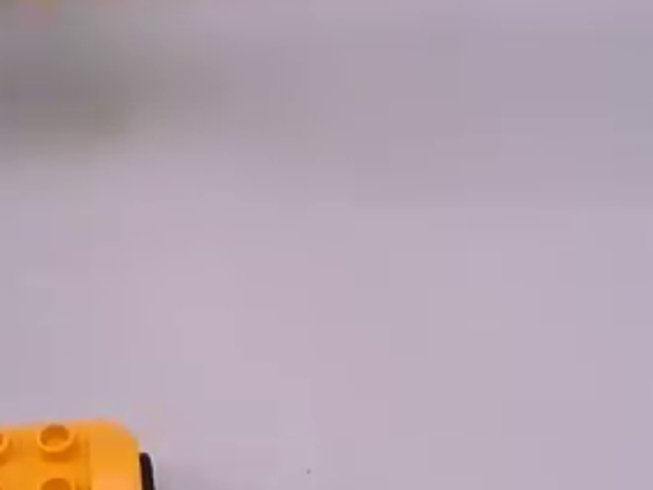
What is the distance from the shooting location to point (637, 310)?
0.31m

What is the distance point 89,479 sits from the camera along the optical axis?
203 mm

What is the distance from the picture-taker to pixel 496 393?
27.5 centimetres

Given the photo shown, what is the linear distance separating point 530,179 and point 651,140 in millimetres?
63

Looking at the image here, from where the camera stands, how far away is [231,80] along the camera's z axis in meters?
0.40

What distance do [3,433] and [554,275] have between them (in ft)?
0.63

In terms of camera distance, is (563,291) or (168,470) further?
(563,291)

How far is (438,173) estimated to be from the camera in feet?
1.18

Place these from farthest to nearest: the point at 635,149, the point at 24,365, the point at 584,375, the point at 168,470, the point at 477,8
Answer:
the point at 477,8, the point at 635,149, the point at 584,375, the point at 24,365, the point at 168,470

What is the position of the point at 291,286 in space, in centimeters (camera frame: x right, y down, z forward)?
(-1.2, 1.4, 30.1)

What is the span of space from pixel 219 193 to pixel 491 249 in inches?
3.83

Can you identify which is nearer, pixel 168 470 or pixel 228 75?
pixel 168 470

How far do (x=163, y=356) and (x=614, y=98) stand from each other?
24.2cm

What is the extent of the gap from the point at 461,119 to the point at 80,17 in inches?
7.24

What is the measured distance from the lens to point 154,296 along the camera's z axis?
0.29 meters

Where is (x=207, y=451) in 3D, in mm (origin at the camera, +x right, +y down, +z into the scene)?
(-32, 57, 244)

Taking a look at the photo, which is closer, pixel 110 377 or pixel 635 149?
pixel 110 377

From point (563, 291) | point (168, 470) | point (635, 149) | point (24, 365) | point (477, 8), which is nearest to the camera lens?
point (168, 470)

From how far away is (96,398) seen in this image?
0.25 metres

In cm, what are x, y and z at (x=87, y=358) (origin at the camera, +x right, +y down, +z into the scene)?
(-7.1, 3.4, 26.5)

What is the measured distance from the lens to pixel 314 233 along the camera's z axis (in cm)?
32.4

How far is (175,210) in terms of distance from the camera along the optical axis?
1.066ft
